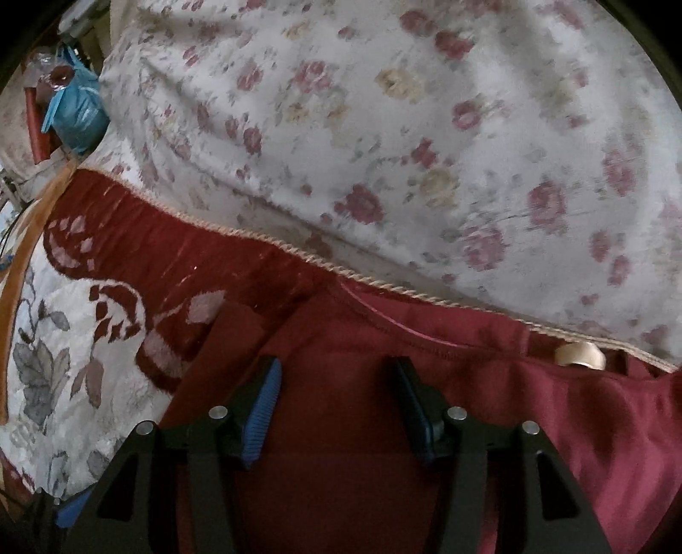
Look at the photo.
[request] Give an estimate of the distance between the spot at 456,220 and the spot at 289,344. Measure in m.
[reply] 0.111 m.
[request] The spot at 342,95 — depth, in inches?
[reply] 4.9 in.
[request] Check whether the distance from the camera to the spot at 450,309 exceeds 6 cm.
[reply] Yes.
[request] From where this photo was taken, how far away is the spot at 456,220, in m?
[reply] 0.131 m.
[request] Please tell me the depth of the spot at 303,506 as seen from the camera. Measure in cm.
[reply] 6.8 cm.
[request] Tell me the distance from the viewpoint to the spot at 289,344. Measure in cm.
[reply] 12.3 cm.
